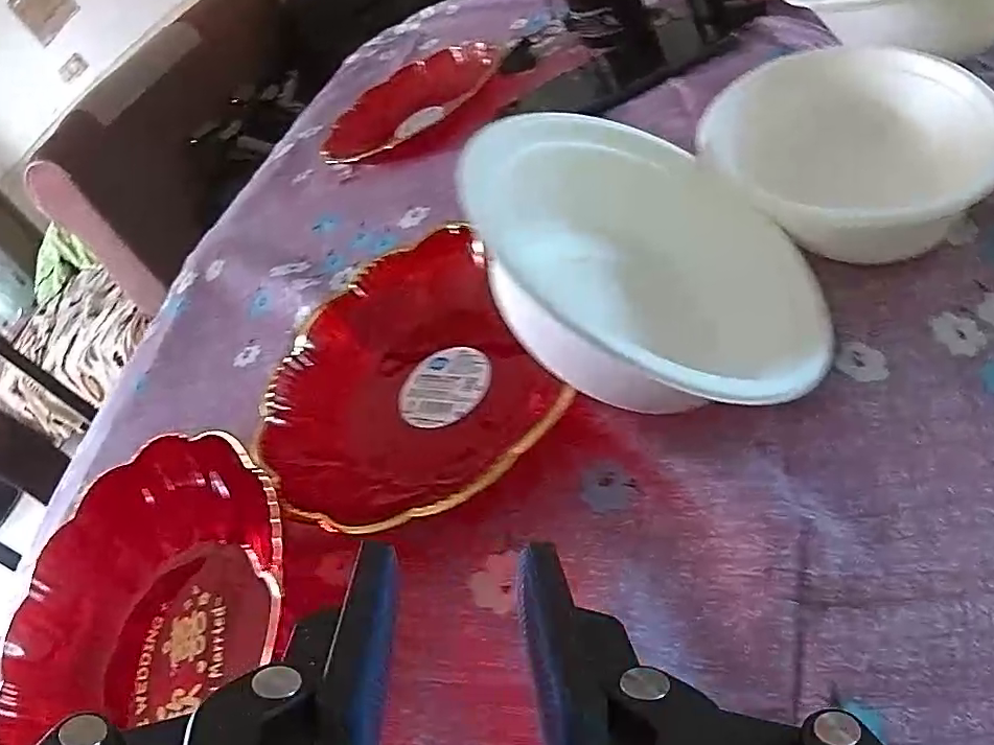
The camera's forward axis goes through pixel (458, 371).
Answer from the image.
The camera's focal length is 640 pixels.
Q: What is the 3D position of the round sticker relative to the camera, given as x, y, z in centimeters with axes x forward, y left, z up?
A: (29.4, 1.8, 0.0)
